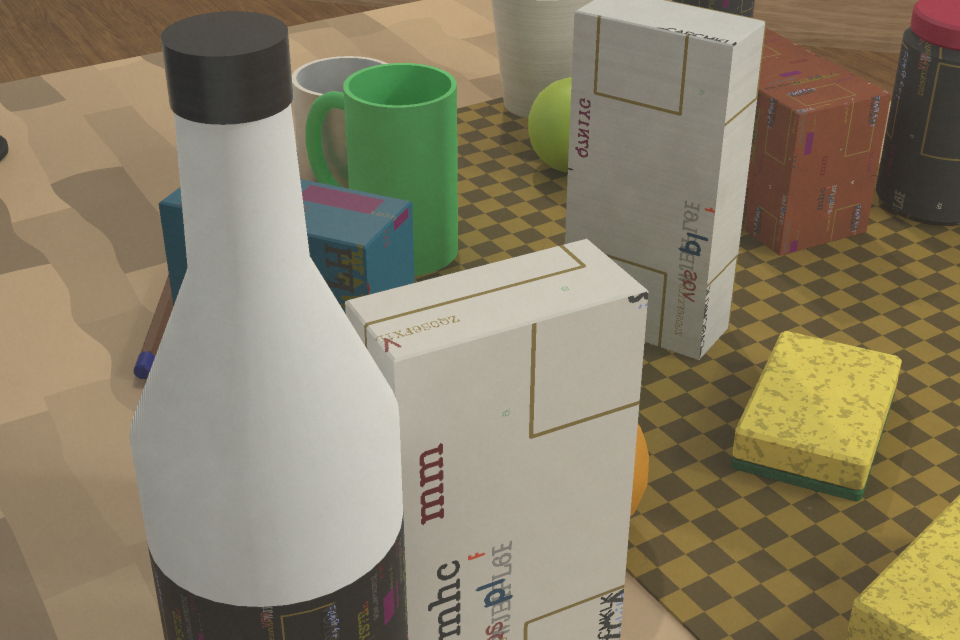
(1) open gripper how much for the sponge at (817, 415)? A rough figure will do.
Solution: around 0.06 m
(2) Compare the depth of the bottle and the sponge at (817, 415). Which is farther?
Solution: the sponge
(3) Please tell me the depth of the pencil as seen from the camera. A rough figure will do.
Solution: around 0.74 m
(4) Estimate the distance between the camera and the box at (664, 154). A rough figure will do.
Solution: around 0.68 m
